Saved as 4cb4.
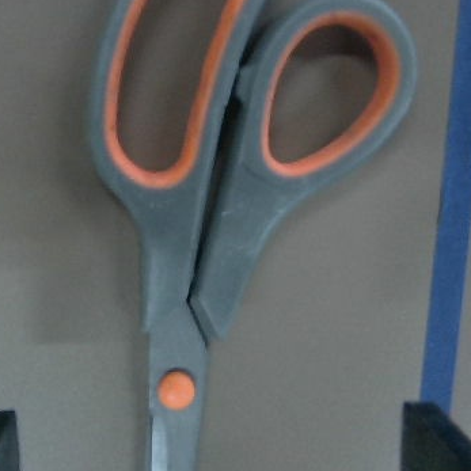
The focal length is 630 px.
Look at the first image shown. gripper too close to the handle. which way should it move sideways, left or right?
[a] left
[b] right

b

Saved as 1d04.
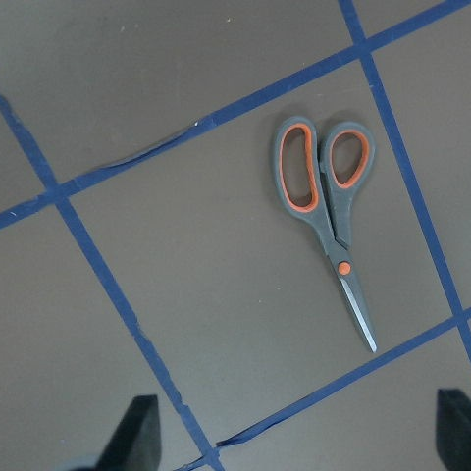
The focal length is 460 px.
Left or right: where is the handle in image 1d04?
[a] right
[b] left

a

